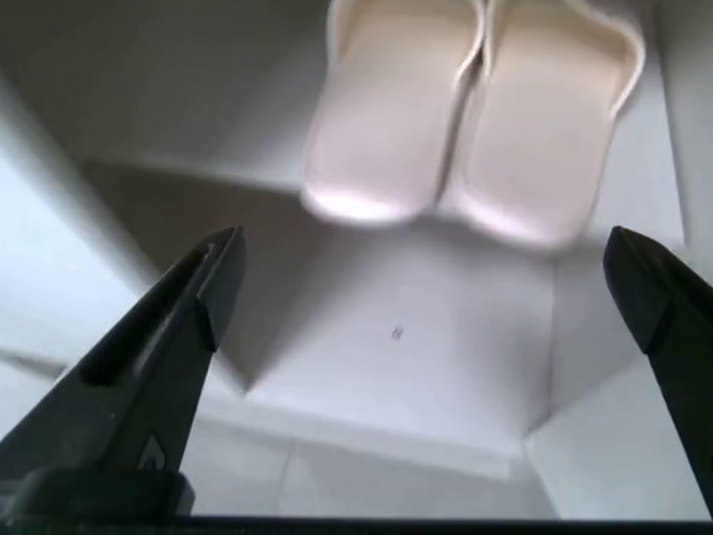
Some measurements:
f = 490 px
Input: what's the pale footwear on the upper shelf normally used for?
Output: It's worn on the feet, usually for walking around indoors.
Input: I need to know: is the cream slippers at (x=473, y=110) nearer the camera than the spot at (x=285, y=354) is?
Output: Yes
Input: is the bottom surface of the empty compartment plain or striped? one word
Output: Plain
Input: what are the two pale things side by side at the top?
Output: They're a pair of slippers.
